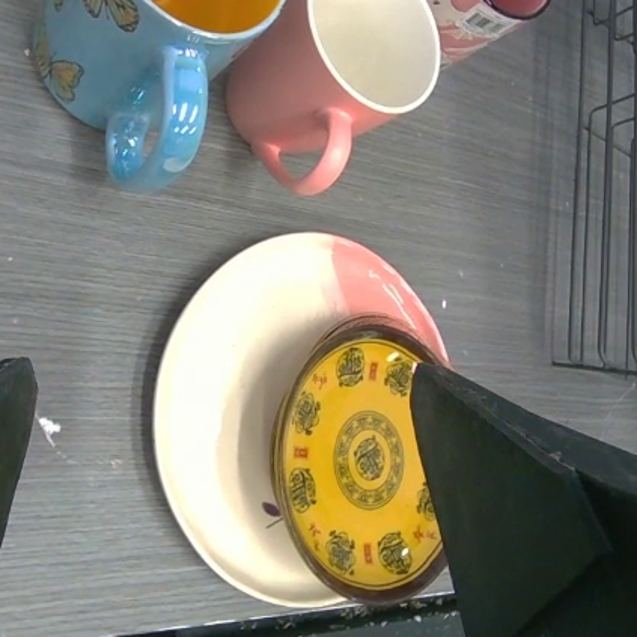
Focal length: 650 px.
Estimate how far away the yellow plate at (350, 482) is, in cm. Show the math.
True size ≈ 14.8 cm
Edge pixels: (353, 320), (361, 601)
Size in pixels = sqrt((361 - 353)^2 + (601 - 320)^2) = 281 px
Depth = focal length * true size / size in pixels = 650 * 14.8 / 281 = 34.2 cm
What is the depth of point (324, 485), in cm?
35.1
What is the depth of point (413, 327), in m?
0.412
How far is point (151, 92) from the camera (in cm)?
26.6
